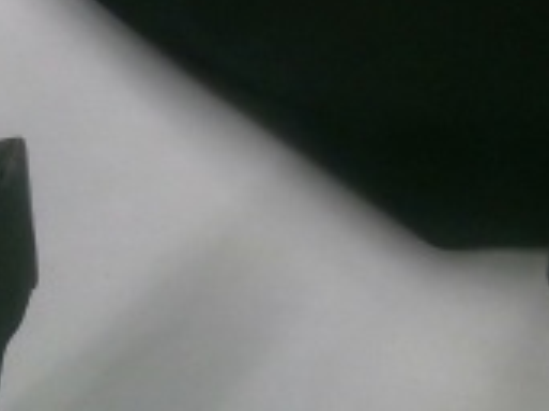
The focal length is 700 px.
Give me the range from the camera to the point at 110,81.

17.2 cm

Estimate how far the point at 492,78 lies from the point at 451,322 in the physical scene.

6.3 cm

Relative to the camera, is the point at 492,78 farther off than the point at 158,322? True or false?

true

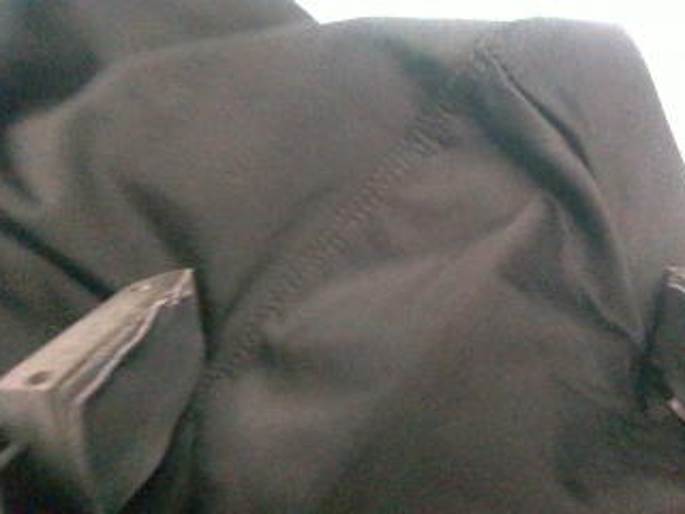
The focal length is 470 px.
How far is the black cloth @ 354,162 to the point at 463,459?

6.8 cm

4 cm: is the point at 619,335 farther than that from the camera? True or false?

true

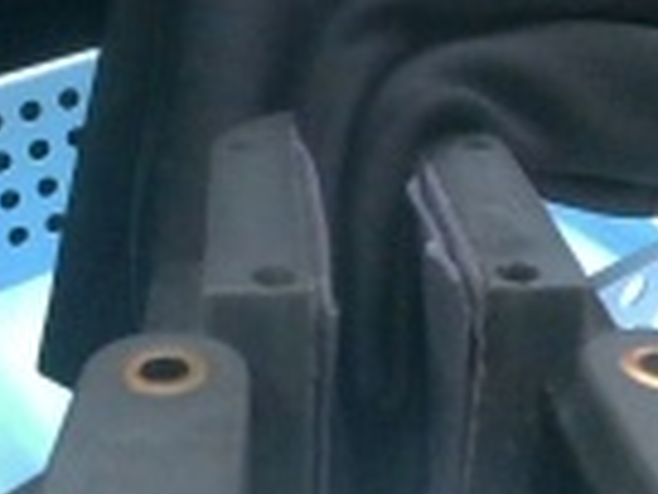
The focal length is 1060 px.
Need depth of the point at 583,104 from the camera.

12.3 cm

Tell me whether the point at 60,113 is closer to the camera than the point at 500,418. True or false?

false

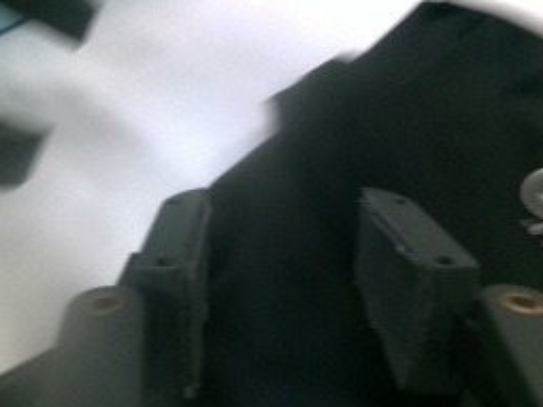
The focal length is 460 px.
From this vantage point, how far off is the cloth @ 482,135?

19.1 cm

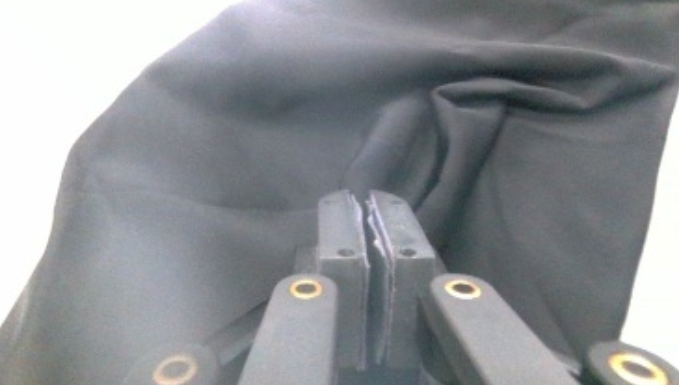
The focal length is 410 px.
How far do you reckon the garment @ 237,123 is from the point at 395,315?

12.4 cm

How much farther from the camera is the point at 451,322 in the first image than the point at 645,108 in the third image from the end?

3.0 cm

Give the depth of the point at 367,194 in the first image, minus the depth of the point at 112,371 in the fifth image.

4.0 cm

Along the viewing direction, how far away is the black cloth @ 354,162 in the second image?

10.9 cm

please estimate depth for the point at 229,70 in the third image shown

14.0 cm

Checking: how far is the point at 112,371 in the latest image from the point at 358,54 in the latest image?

15.2 cm

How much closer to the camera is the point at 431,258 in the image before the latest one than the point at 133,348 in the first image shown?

6.9 cm

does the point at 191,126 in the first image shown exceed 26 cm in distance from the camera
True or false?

false

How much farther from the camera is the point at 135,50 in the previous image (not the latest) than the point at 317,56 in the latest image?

6.7 cm

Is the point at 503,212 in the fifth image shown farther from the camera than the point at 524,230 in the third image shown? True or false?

true

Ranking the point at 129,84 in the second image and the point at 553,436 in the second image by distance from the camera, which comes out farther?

the point at 129,84 in the second image

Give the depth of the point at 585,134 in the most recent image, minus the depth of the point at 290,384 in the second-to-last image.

5.0 cm

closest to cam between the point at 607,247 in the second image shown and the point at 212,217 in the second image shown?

the point at 607,247 in the second image shown

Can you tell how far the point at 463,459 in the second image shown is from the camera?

8.9 cm

